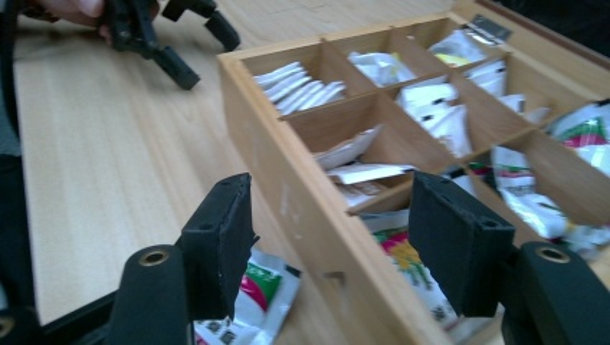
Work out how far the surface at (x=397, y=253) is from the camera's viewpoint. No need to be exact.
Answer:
6 in
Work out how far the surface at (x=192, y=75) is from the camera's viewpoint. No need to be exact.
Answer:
11 in
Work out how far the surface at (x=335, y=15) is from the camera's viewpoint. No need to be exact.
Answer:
17 in
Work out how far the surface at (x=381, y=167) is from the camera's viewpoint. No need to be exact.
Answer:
7 in
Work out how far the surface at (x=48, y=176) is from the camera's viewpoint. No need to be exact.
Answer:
9 in
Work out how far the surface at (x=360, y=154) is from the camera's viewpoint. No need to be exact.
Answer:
9 in
